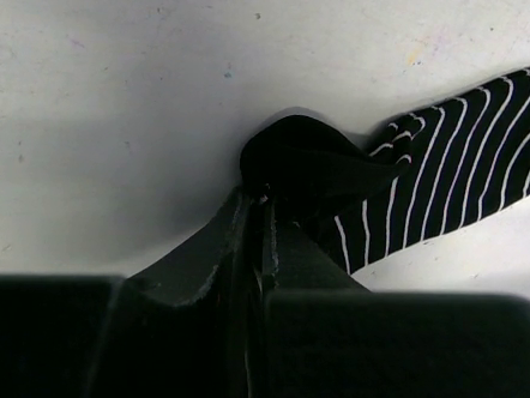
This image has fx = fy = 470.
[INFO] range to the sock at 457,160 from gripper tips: 9 cm.
